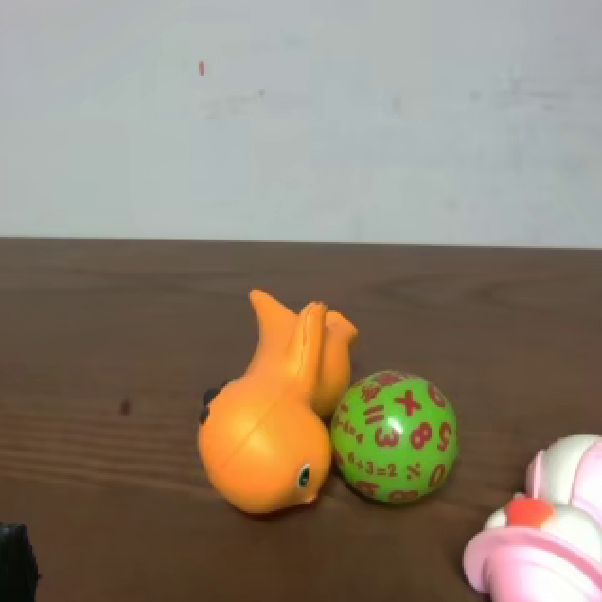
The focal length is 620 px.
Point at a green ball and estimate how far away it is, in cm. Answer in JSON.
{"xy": [392, 421], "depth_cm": 29.6}
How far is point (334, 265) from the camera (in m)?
0.590
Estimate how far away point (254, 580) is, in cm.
29.1
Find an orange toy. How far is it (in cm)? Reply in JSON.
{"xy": [262, 436], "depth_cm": 29.5}
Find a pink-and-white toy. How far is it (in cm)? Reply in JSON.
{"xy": [534, 559], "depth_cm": 24.5}
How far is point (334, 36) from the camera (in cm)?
53.8
